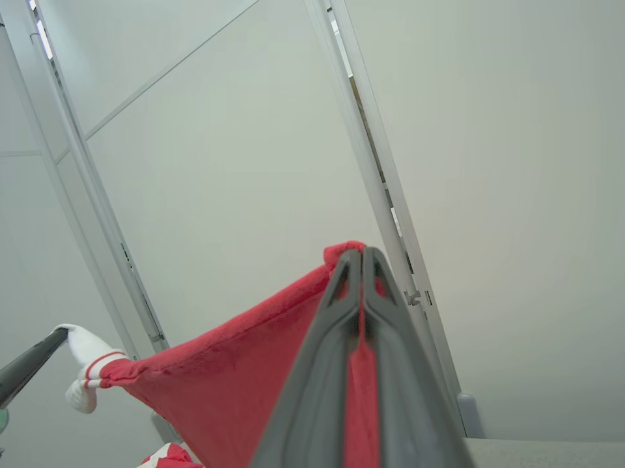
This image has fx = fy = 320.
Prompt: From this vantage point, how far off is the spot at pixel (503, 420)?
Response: 652 mm

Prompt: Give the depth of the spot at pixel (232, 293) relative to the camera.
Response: 989 mm

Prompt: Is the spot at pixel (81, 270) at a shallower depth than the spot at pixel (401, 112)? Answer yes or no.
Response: no

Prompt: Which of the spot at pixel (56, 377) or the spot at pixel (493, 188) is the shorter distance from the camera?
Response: the spot at pixel (493, 188)

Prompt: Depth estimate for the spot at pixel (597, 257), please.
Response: 505 mm

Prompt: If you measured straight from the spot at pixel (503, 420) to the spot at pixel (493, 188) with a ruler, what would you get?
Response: 509 mm

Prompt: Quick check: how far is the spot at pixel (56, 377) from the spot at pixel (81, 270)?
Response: 353 mm

